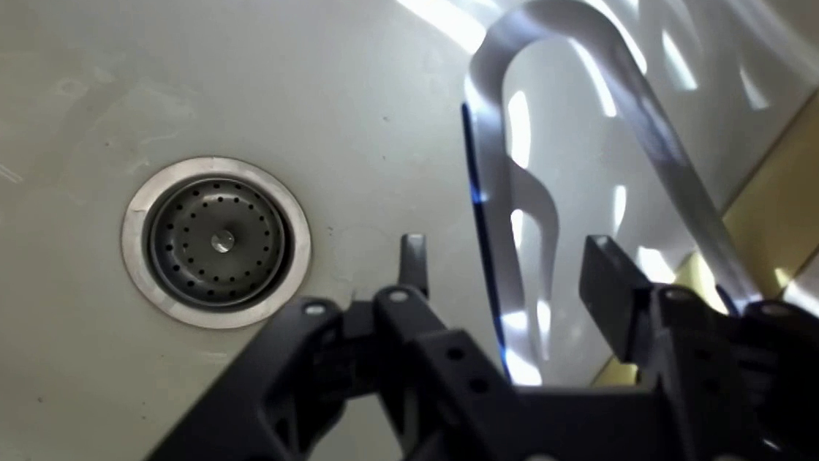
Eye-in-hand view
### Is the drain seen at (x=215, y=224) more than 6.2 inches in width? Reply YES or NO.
NO

